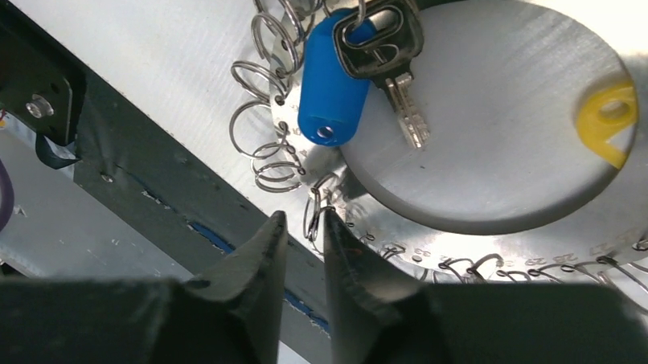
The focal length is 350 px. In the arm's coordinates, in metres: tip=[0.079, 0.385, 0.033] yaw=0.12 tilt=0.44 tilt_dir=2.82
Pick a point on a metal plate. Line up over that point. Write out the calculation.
Metal plate: pixel (601, 227)
Spot straight below the gripper: (313, 200)
Gap right in the image ~ 0.099 m
Gap up in the image ~ 0.026 m (as if seen from straight overhead; perspective puts the point's pixel below the landing spot)
Image right, in the arm's axes = (cos(yaw), sin(yaw)) = (cos(0.12), sin(0.12)) = (0.993, 0.120)
Image up, in the arm's axes = (-sin(yaw), cos(yaw)) = (-0.120, 0.993)
Move = gap right * image right + gap up * image up = 0.099 * (0.993, 0.120) + 0.026 * (-0.120, 0.993) = (0.095, 0.038) m
Target = tip + move = (0.079, 0.385) + (0.095, 0.038) = (0.174, 0.423) m
Distance to move = sqrt(0.095**2 + 0.038**2) = 0.102 m
Lined up before moving (within 0.02 m)? 0.102 >= 0.02, so no
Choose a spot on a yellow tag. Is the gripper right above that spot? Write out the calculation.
Yellow tag: pixel (599, 124)
Spot straight below the gripper: (313, 200)
Gap right in the image ~ 0.083 m
Gap up in the image ~ 0.061 m
Image right, in the arm's axes = (cos(yaw), sin(yaw)) = (cos(0.12), sin(0.12)) = (0.993, 0.120)
Image up, in the arm's axes = (-sin(yaw), cos(yaw)) = (-0.120, 0.993)
Move = gap right * image right + gap up * image up = 0.083 * (0.993, 0.120) + 0.061 * (-0.120, 0.993) = (0.075, 0.071) m
Target = tip + move = (0.079, 0.385) + (0.075, 0.071) = (0.154, 0.456) m
Distance to move = sqrt(0.075**2 + 0.071**2) = 0.103 m
Lined up (within 0.02 m)? 0.103 >= 0.02, so no
